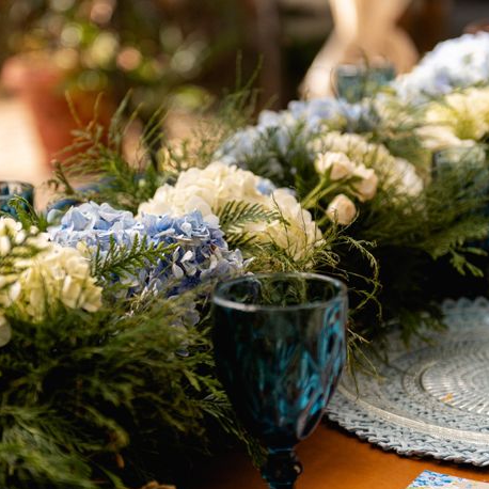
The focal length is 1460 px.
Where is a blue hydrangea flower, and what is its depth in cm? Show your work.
Position in the image: (166, 230)
Opposite edges: (50, 227), (242, 266)
Size in the image = √((242 - 50)² + (266 - 227)²) = 196 px
Actual size ≈ 14.5 cm
Distance from the camera = focal length · actual size / size in the image = 1460 · 14.5 / 196 = 108.0 cm
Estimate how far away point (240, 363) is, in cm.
94.8
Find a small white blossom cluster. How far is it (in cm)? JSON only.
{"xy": [13, 288], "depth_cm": 97.3}
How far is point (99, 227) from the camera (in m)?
1.093
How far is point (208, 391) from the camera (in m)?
1.063
